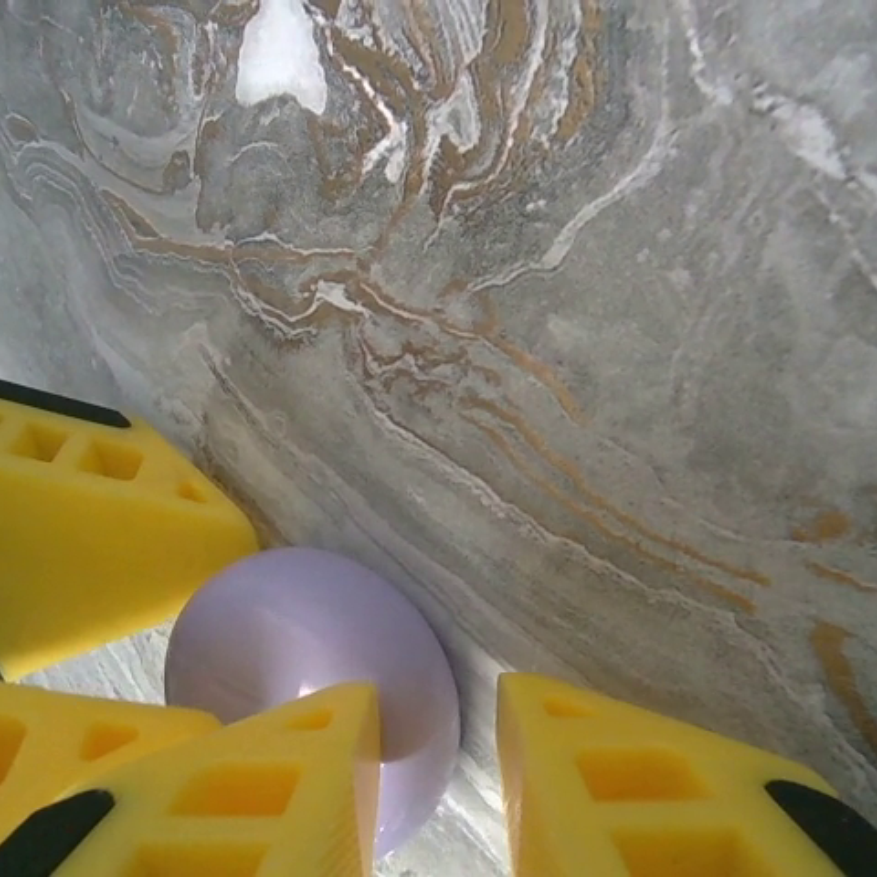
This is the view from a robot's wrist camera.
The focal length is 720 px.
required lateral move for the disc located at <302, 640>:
Left.
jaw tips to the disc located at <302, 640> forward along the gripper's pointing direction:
0.01 metres.
